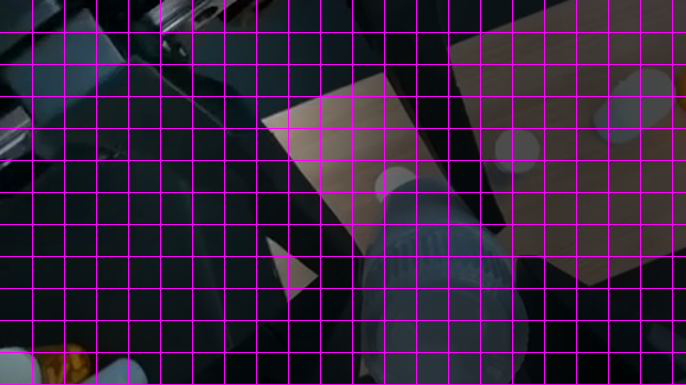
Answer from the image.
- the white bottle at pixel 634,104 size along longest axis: 63 mm
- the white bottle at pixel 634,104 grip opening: 35 mm
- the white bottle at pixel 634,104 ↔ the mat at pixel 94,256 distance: 419 mm
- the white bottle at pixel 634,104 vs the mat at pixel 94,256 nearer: the white bottle
